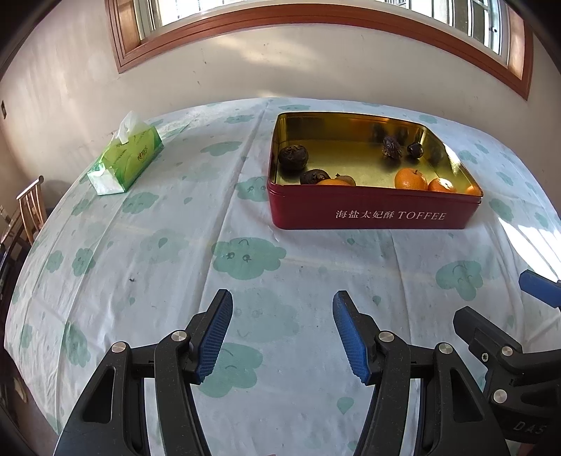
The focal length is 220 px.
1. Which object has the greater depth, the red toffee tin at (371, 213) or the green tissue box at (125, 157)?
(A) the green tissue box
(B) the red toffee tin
A
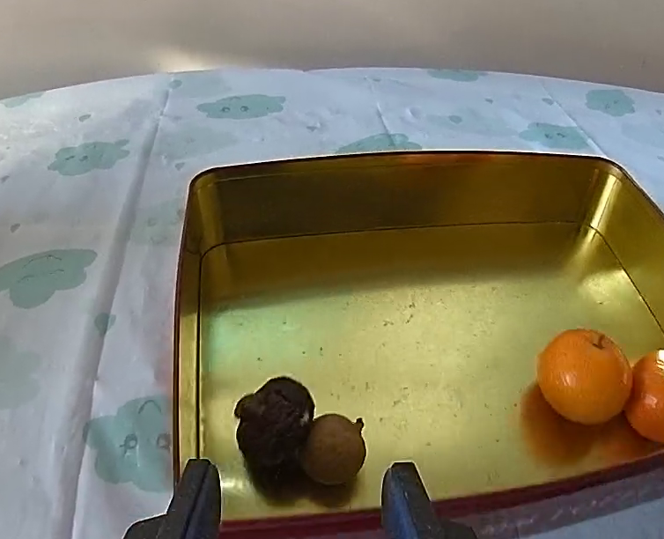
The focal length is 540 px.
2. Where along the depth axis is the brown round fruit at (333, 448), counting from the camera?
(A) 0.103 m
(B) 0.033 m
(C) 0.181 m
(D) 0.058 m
C
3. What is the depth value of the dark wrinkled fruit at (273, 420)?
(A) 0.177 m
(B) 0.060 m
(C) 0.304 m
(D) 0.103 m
A
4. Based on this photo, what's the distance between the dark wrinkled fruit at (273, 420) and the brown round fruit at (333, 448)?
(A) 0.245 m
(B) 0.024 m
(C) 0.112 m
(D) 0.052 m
B
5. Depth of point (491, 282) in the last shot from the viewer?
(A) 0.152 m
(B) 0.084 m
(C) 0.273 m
C
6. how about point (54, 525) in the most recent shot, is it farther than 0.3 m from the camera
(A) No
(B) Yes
A
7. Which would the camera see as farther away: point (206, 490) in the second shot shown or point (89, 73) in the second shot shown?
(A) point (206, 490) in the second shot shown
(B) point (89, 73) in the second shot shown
B
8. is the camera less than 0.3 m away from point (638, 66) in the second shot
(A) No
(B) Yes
A
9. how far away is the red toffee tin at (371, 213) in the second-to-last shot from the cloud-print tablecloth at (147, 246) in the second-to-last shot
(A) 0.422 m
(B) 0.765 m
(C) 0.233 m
C
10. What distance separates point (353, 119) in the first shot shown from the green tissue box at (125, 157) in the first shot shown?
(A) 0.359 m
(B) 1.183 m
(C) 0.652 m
A
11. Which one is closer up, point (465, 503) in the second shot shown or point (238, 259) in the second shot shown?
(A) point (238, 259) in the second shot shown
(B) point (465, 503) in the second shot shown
B
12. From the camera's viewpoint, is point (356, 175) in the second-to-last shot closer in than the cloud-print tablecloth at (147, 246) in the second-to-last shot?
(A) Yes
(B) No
B
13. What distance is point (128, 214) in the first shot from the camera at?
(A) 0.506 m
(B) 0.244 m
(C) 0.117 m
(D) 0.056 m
B
